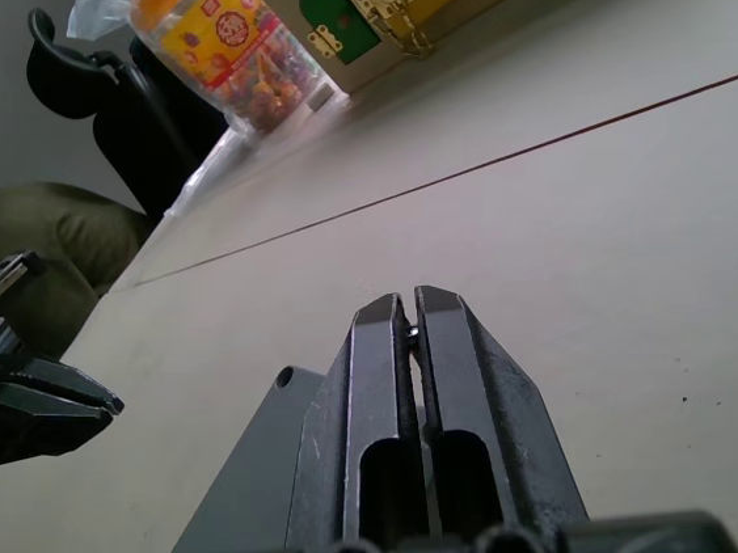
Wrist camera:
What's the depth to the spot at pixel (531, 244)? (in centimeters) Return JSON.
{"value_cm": 20.0}
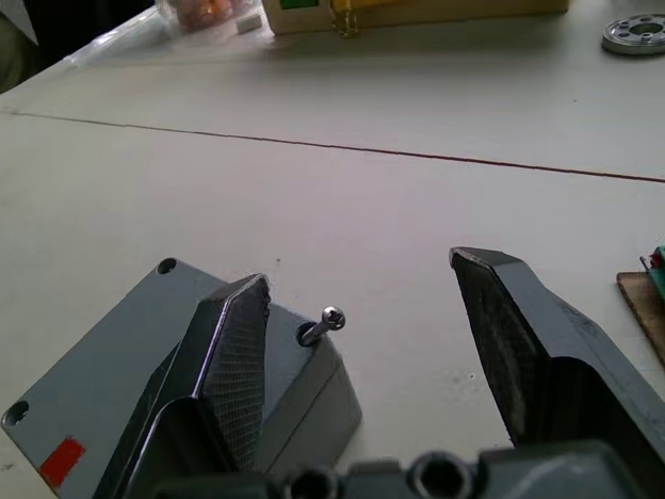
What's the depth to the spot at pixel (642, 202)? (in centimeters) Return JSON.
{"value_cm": 18.2}
